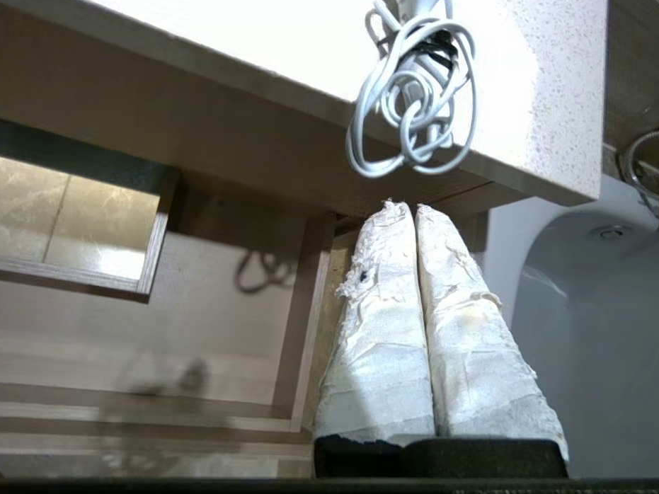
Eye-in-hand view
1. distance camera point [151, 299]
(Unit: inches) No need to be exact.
32 inches
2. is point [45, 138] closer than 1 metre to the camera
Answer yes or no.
yes
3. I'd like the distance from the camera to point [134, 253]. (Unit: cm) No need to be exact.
81 centimetres
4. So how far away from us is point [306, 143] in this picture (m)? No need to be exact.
0.46 metres
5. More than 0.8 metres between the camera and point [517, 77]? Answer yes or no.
no
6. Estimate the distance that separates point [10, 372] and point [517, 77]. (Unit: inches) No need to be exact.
31 inches
